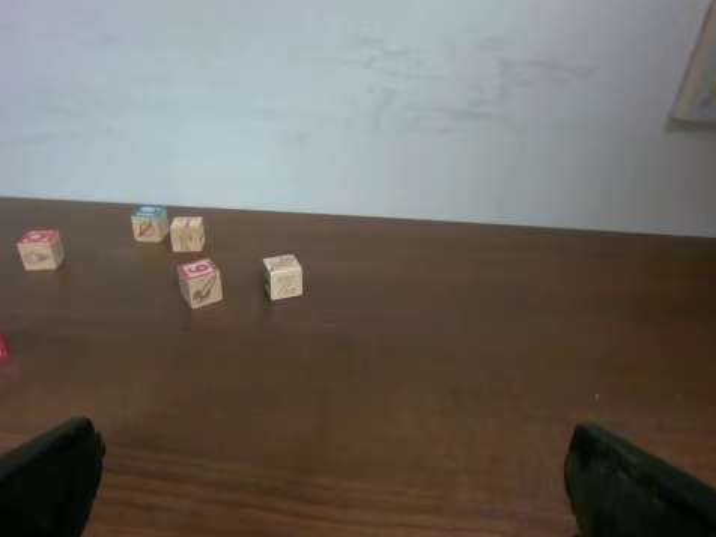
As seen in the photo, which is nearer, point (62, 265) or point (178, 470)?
point (178, 470)

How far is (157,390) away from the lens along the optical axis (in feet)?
1.116

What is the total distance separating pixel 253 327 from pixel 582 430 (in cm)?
34.7

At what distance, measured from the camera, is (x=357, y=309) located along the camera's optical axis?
44.6 cm

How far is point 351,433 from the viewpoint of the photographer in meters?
0.319

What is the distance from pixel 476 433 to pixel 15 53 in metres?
0.633

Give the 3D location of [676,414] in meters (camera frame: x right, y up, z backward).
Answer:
(0.224, -0.103, -0.355)

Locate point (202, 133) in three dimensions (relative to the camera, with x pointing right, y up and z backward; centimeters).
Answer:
(-19.0, 16.4, -58.1)

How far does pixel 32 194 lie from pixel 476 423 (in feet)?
2.054

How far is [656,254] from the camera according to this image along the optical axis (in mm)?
579

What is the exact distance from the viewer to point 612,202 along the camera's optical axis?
61.0 cm

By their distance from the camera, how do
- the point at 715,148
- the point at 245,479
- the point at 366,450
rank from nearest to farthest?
1. the point at 245,479
2. the point at 366,450
3. the point at 715,148

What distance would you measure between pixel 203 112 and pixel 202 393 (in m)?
0.364

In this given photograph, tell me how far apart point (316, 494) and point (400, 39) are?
45.5 cm

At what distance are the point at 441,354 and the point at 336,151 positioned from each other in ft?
0.985

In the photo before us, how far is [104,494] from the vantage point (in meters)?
0.267

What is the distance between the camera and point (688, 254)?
58.4cm

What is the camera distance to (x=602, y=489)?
0.085m

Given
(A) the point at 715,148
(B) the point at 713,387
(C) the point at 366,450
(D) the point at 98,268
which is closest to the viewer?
(C) the point at 366,450

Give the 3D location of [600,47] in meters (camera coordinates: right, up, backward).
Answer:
(0.255, 0.233, -0.524)

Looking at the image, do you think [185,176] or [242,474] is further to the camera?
[185,176]

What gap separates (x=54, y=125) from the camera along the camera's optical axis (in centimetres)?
58.0

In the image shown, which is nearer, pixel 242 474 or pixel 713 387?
pixel 242 474
